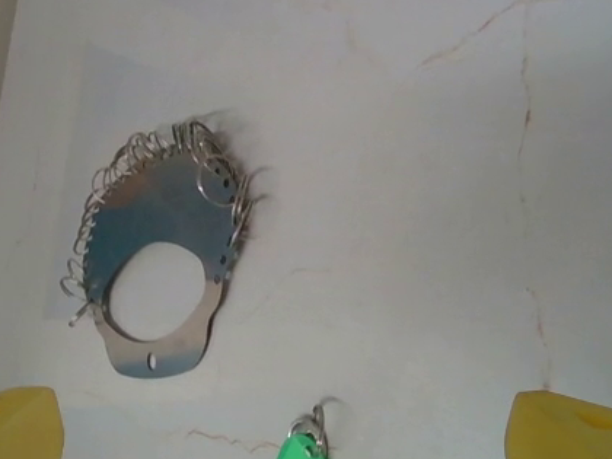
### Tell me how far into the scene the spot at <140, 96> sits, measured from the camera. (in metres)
0.355 metres

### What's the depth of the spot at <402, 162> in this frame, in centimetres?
19.1 centimetres

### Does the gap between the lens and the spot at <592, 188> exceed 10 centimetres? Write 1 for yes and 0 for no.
1

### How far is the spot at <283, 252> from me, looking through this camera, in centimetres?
23.1 centimetres

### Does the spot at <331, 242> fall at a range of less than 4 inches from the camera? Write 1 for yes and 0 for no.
0

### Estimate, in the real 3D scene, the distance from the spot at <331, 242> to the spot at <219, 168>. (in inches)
3.2 inches

